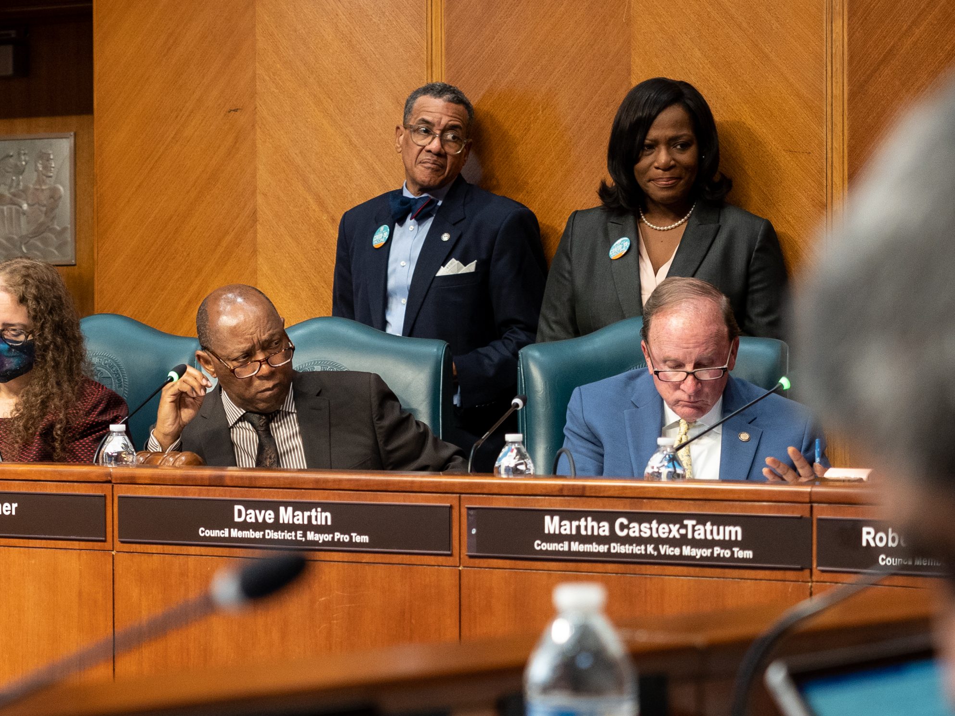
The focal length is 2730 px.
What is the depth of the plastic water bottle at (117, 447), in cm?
589.8
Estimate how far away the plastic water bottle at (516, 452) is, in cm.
554.3
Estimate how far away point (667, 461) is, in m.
5.262
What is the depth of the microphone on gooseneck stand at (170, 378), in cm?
684.8
